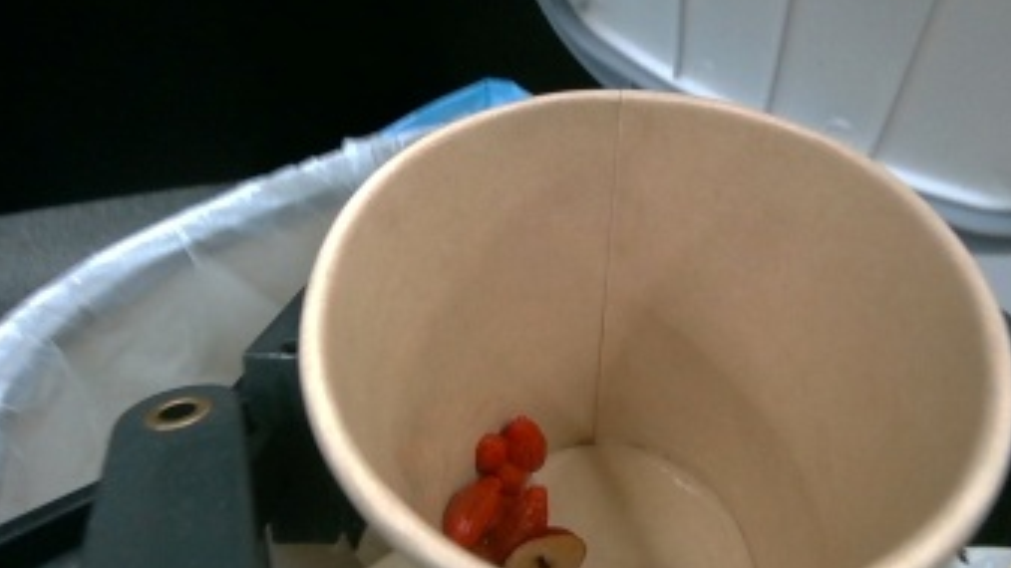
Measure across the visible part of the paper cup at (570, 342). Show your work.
Actual size ≈ 7.2 cm
Edges: (300, 342), (1009, 342)
Apparent size = 1009 - 300 = 709 px
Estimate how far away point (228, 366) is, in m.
0.196
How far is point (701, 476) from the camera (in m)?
0.145
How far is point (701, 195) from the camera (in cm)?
10.7
